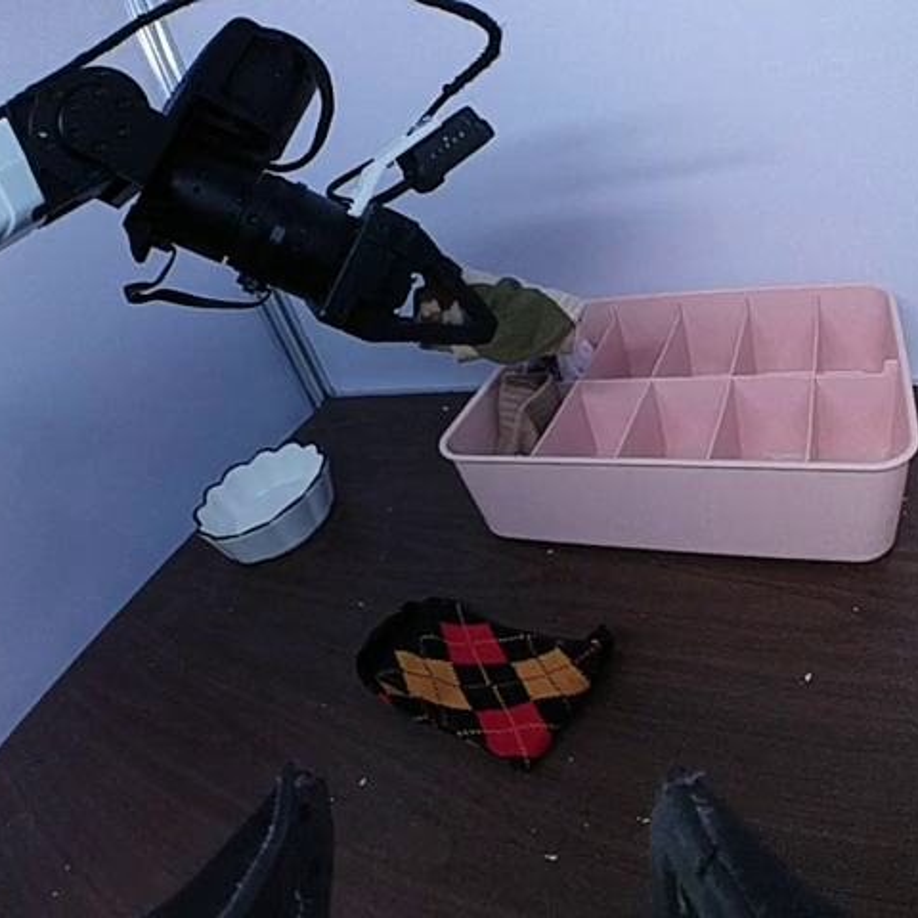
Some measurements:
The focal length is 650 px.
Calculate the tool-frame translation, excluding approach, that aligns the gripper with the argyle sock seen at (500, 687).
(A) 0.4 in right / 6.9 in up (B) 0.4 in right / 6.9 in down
(B)
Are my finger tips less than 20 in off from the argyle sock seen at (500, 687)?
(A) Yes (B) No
(A)
